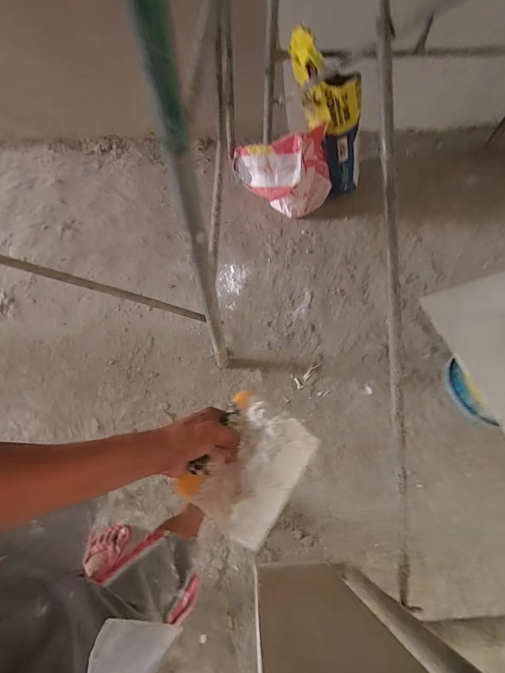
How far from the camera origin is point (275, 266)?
4.625 feet

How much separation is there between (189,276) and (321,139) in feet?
2.583

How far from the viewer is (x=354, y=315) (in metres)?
1.318

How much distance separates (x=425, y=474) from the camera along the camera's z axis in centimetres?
107.9

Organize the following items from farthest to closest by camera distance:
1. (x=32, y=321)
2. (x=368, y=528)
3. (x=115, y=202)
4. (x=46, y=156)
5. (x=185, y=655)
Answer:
(x=46, y=156) > (x=115, y=202) > (x=32, y=321) > (x=368, y=528) > (x=185, y=655)

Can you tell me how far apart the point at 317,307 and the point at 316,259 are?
0.250 metres

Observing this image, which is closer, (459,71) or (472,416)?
(472,416)

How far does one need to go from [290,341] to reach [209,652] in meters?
0.990

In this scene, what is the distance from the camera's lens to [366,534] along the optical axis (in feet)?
3.361

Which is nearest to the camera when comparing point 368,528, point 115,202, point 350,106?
point 368,528

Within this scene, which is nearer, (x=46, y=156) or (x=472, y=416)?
(x=472, y=416)

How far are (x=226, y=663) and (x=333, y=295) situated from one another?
125.1cm

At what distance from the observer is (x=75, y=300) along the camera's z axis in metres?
1.349

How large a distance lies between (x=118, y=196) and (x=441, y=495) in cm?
188.2

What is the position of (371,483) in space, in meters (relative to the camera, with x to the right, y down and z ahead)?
(0.408, 0.506, 1.079)

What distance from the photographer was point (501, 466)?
3.600 feet

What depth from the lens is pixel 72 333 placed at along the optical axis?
52.37 inches

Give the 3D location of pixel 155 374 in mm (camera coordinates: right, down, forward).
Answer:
(-380, 150, 1227)

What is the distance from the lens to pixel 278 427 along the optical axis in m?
0.372

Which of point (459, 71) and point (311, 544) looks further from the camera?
point (459, 71)

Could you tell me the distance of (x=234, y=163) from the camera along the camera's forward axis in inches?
51.41

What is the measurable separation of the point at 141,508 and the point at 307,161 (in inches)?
56.33

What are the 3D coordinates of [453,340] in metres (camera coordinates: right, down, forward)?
(0.598, 0.011, 0.934)
